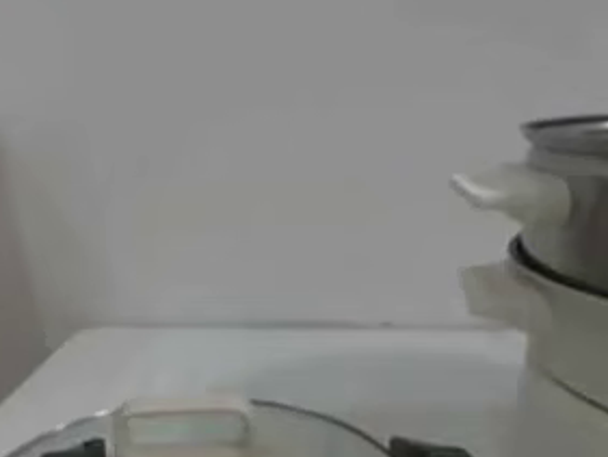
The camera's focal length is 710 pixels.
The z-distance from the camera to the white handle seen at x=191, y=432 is 41.5 cm.
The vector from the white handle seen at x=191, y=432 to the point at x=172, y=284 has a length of 35.4 cm.
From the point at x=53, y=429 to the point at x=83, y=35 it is 40.0 cm.
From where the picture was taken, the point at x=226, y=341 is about 71.7 cm away.
